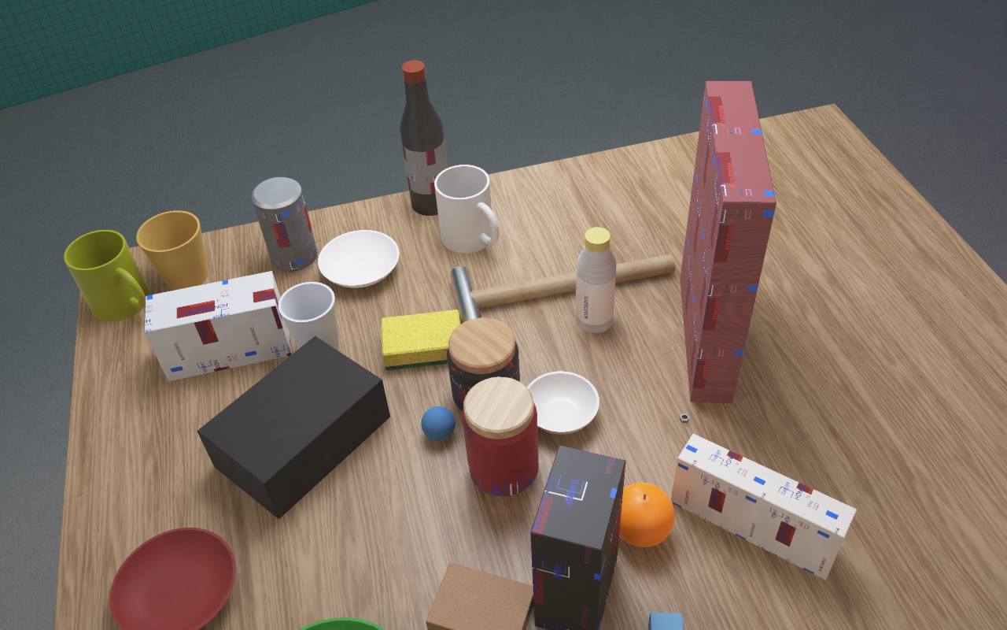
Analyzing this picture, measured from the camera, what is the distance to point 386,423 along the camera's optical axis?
1.086m

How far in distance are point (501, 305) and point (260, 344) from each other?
1.030 feet

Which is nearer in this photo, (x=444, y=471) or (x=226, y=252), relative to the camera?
(x=444, y=471)

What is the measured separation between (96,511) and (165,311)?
0.243m

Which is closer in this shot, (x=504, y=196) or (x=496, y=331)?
(x=496, y=331)

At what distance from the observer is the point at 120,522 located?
39.68 inches

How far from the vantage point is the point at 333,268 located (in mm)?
1265

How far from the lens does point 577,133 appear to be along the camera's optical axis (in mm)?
2831

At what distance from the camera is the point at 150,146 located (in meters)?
2.889

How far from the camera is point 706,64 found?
3.070 metres

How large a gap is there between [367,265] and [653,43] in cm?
221.4

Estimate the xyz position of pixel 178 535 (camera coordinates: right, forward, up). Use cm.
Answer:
(-34.7, 97.0, -23.4)

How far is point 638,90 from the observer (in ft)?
9.769

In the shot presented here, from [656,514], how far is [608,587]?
87mm

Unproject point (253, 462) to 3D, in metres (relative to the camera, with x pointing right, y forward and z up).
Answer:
(-0.266, 0.968, -0.157)

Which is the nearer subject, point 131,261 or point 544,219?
point 131,261

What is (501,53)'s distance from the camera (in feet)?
10.429
